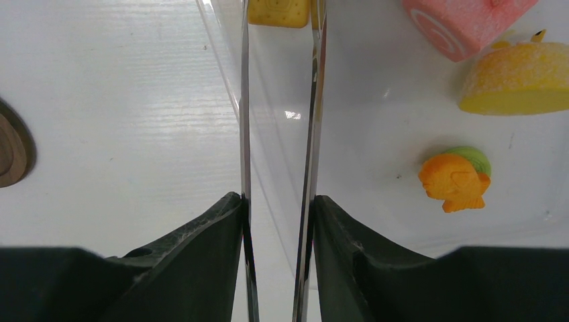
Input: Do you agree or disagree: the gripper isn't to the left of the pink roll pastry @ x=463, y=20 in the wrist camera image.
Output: Disagree
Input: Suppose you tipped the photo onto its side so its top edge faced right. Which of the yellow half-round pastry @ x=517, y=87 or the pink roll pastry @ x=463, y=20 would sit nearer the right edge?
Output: The pink roll pastry
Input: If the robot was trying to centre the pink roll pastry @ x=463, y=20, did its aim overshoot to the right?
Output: No
